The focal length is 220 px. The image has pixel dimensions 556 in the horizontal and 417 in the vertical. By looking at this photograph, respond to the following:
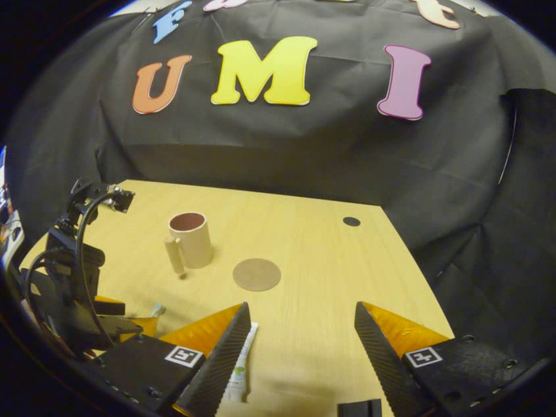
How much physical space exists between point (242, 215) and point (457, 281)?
33.89 inches

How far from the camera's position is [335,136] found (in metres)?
0.619

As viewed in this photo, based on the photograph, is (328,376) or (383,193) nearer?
(328,376)

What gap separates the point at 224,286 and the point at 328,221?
1.168ft

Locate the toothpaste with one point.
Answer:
(239, 367)

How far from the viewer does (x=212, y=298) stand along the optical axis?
1.031 ft

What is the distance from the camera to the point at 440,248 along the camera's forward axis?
2.155 ft

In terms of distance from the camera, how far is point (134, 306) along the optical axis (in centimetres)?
27.2

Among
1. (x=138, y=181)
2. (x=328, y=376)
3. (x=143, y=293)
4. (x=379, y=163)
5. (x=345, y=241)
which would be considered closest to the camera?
(x=328, y=376)

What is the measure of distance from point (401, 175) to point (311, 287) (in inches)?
19.99

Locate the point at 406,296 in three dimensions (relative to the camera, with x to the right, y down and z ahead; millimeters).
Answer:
(233, 179, 314)

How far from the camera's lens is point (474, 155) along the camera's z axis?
0.469m

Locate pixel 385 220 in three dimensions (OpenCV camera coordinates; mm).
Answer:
(329, 36, 604)

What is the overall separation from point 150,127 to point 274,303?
875 mm

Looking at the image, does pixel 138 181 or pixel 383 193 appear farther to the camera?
pixel 138 181

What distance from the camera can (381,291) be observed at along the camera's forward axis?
0.333 metres

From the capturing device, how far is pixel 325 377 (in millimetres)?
189

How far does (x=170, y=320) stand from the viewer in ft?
0.860
